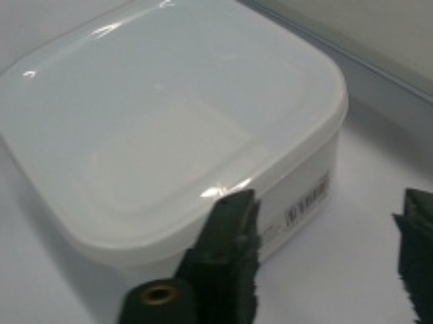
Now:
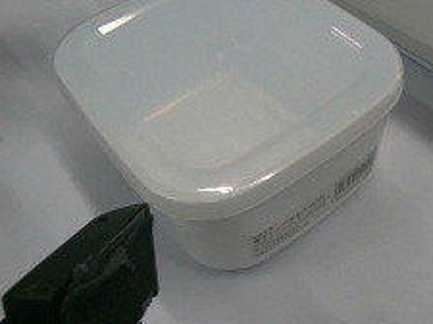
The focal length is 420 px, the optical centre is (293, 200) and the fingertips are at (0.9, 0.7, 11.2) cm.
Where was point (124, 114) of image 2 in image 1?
[61, 160]
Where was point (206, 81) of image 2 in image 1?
[150, 114]
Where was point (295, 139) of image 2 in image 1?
[248, 159]
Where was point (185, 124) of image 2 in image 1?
[128, 162]
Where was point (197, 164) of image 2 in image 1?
[138, 205]
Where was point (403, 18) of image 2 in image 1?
[364, 29]
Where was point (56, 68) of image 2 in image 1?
out of view
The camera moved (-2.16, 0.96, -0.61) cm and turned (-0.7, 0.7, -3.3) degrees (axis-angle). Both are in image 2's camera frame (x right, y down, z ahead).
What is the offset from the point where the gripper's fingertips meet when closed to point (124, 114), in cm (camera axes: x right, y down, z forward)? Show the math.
Match in image 1: (61, 160)
Lens distortion: small
Corrected for the turn = (61, 160) rotated by (0.7, -0.7, 3.3) degrees = (57, 141)
Parallax in x = 57 - 124 = -67 px
Pixels from centre = 57 - 293 = -236 px
Depth = (focal length · move right - pixels from centre · move ahead) / parallax = (420 · (-2.16) - (-236) · (-0.61)) / (-67) = (-907.2 - 143.96) / (-67) = -1051.16 / (-67) = 15.7 cm
Right of the camera = (x - centre x) · depth / focal length = (124 - 293) · 15.7 / 420 = -6.3 cm
Down from the camera = (y - centre y) · depth / focal length = (114 - 200) · 15.7 / 420 = -3.2 cm
From the fingertips = (right, down, depth) - fingertips = (-6.3, -3.2, 15.7) - (0.9, 0.7, 11.2) = (-7.2, -3.9, 4.5) cm
Would closing now pinch that exact spot? no
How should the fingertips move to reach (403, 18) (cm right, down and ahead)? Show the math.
Match in image 1: (364, 29)
Lens distortion: small
Corrected for the turn = (364, 29) rotated by (0.7, -0.7, 3.3) degrees = (369, 28)
Parallax in x = 369 - 403 = -34 px
Pixels from centre = 369 - 293 = 76 px
Depth = (focal length · move right - pixels from centre · move ahead) / parallax = (420 · (-2.16) - 76 · (-0.61)) / (-34) = (-907.2 - (-46.36)) / (-34) = -860.84 / (-34) = 25.3 cm
Right of the camera = (x - centre x) · depth / focal length = (403 - 293) · 25.3 / 420 = 6.6 cm
Down from the camera = (y - centre y) · depth / focal length = (18 - 200) · 25.3 / 420 = -11.0 cm
From the fingertips = (right, down, depth) - fingertips = (6.6, -11.0, 25.3) - (0.9, 0.7, 11.2) = (5.7, -11.7, 14.1) cm
Would closing now pinch that exact spot? no
